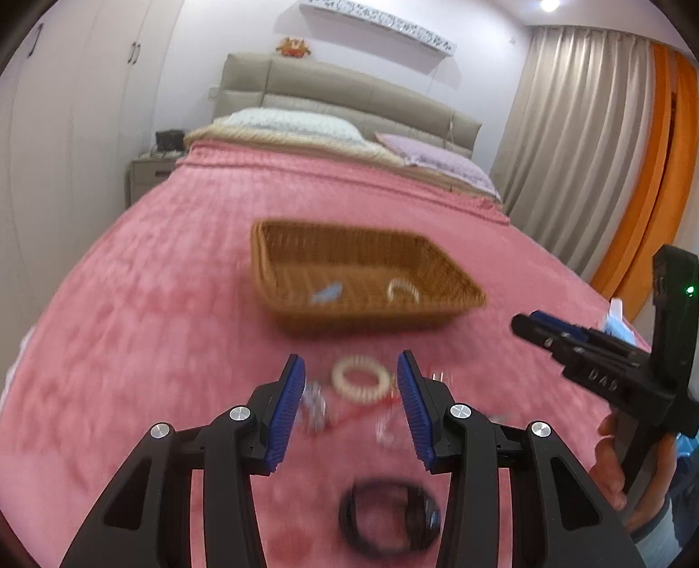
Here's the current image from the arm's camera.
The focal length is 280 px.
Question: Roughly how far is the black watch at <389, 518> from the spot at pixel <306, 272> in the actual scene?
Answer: 30.4 centimetres

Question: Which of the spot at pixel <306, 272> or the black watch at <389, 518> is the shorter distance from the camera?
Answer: the black watch at <389, 518>

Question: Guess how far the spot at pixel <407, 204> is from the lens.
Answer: 93.3 centimetres

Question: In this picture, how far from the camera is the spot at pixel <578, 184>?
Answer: 137.0 centimetres

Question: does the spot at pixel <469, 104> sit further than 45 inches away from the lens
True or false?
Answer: true

